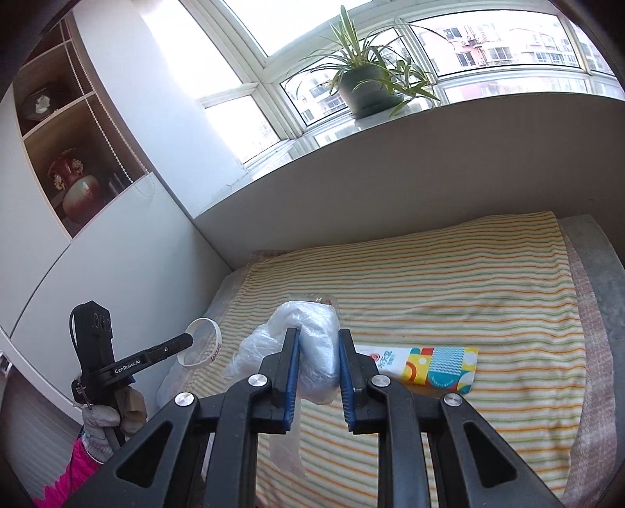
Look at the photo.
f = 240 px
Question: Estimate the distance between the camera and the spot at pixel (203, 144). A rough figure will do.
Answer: Looks like 0.65m.

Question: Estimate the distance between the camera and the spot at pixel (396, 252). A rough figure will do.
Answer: Looks like 0.35m.

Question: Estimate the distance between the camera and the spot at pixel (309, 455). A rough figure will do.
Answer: Looks like 0.18m.

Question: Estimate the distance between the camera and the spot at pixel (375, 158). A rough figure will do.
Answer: Looks like 0.33m.

